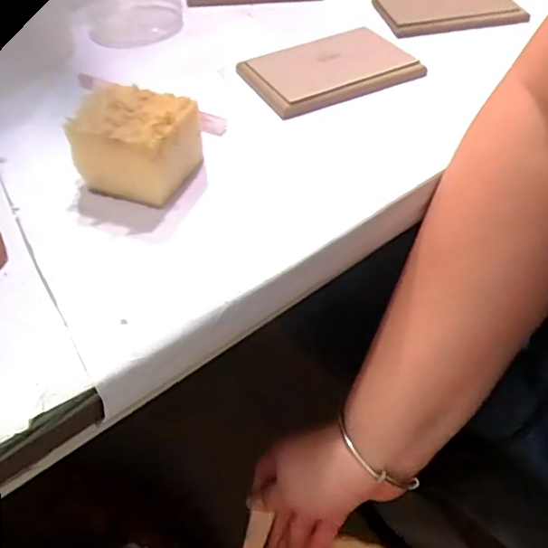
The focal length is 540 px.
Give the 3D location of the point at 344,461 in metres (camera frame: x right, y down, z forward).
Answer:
(0.046, 0.123, 0.351)

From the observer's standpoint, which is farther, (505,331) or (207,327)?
(505,331)

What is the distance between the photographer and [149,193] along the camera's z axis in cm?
31.1

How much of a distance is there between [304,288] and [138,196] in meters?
0.11

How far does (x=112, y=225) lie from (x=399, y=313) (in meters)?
0.18

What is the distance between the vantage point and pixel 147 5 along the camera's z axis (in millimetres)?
498

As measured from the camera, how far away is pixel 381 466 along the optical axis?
0.34 meters

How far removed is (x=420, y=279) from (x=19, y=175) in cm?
26.1

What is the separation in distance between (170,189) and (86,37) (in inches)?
9.42

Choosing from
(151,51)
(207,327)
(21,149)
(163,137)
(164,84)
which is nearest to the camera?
(207,327)

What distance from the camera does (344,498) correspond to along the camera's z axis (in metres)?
0.36

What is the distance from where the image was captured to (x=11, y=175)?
0.34m

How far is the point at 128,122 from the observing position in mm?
302

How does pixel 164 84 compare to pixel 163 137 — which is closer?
pixel 163 137

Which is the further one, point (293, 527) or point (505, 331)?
point (293, 527)

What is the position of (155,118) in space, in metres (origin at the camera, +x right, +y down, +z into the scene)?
(-0.065, -0.086, 0.298)

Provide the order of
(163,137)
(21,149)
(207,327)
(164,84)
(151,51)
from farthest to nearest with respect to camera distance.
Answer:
1. (164,84)
2. (151,51)
3. (21,149)
4. (163,137)
5. (207,327)

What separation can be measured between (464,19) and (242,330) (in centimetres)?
35.2

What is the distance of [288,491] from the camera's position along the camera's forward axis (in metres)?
0.38

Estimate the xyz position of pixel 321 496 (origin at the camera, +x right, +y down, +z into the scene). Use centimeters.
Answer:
(3.2, 15.1, 36.4)

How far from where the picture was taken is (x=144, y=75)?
1.712ft

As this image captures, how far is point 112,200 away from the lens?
32.5 centimetres

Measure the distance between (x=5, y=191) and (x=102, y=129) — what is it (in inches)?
3.18
